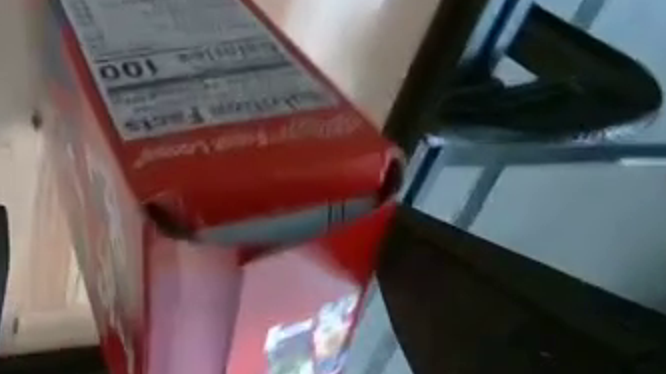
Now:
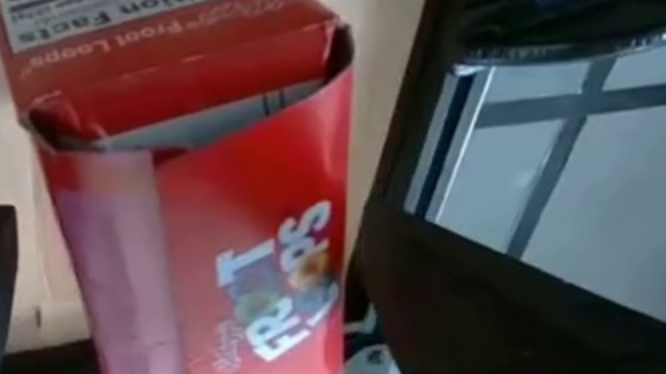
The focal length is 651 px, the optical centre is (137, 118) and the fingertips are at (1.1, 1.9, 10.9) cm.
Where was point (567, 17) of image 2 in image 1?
[528, 106]
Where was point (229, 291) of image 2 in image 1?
[269, 356]
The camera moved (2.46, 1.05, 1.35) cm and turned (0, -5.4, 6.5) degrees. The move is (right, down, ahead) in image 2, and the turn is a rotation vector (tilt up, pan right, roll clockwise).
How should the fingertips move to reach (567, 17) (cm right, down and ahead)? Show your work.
In image 1: (528, 106)
Lens distortion: small
With the camera's turn undone = (528, 106) rotated by (0, 5.4, -6.5) degrees = (612, 55)
Disparity in x = 612 - 567 = 45 px
Pixels from centre = 612 - 137 = 475 px
Depth = (focal length * move right - pixels from centre * move ahead) / disparity = (651 * 2.46 - 475 * 1.35) / 45 = (1601.46 - 641.25) / 45 = 960.21 / 45 = 21.3 cm
Right of the camera ~ 14.2 cm
Down from the camera ~ -3.4 cm
Offset = (right, down, depth) - fingertips = (14.2, -3.4, 21.3) - (1.1, 1.9, 10.9) = (13.1, -5.3, 10.4) cm
If I closed now, would that point be between the fingertips? no
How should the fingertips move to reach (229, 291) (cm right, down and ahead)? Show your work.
In image 1: (269, 356)
Lens distortion: small
With the camera's turn undone = (269, 356) rotated by (0, 5.4, -6.5) degrees = (361, 342)
Disparity in x = 361 - 229 = 132 px
Pixels from centre = 361 - 137 = 224 px
Depth = (focal length * move right - pixels from centre * move ahead) / disparity = (651 * 2.46 - 224 * 1.35) / 132 = (1601.46 - 302.4) / 132 = 1299.06 / 132 = 9.8 cm
Right of the camera = (x - centre x) * depth / focal length = (229 - 137) * 9.8 / 651 = 1.4 cm
Down from the camera = (y - centre y) * depth / focal length = (291 - 118) * 9.8 / 651 = 2.6 cm
Offset = (right, down, depth) - fingertips = (1.4, 2.6, 9.8) - (1.1, 1.9, 10.9) = (0.3, 0.7, -1.1) cm
If I closed now, would that point be between the fingertips? yes
